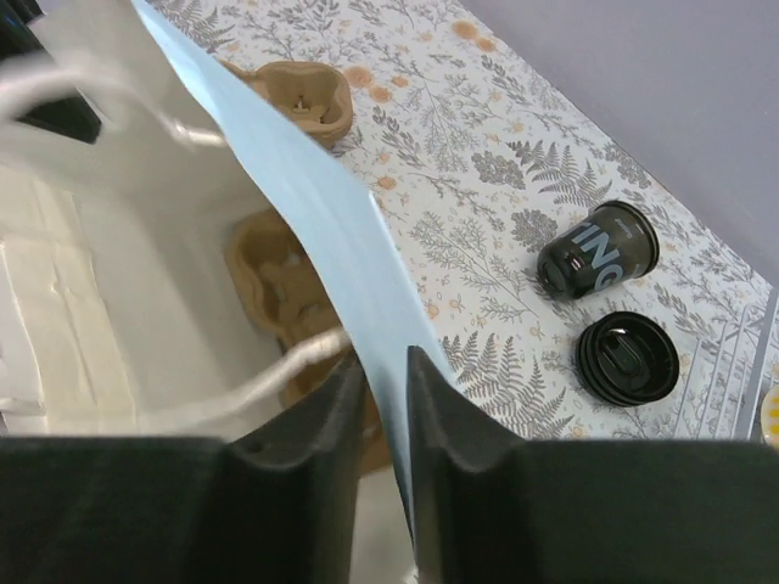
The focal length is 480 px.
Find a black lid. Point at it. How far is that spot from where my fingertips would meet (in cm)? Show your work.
Where the fingertips would meet: pixel (385, 359), depth: about 14.9 cm
Black lid: pixel (626, 355), depth: about 46.7 cm
Ahead = object depth - fingertip depth = 46.7 - 14.9 = 31.8 cm
Right of the fingertips: about 23.3 cm
Down from the fingertips: about 3.8 cm
Straight-line distance = sqrt(ahead^2 + right^2 + down^2) = sqrt(31.8^2 + 23.3^2 + 3.8^2) = 39.6 cm
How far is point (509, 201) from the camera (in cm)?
57.1
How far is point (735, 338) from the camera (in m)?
0.537
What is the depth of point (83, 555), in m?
0.029
